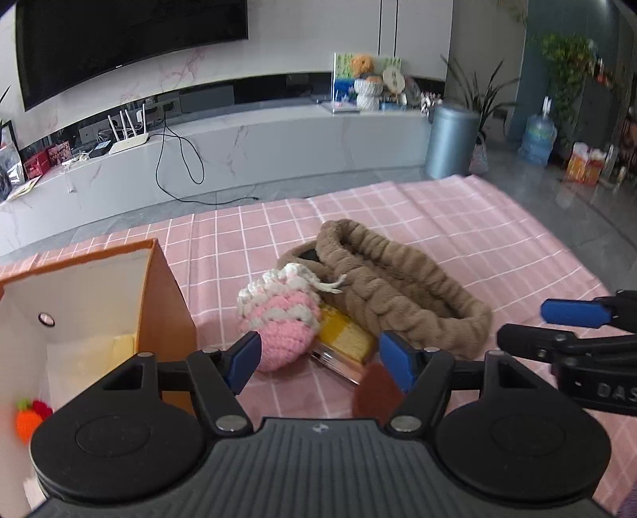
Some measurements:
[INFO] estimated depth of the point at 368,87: 1.280 meters
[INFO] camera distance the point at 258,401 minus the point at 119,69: -0.723 meters
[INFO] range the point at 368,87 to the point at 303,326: 1.437 meters
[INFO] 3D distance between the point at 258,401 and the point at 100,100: 1.628 meters
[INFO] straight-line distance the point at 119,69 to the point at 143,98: 0.224 meters
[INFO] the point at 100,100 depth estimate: 1.017 meters
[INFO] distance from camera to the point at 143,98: 1.115 meters
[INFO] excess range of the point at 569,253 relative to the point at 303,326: 0.155 meters
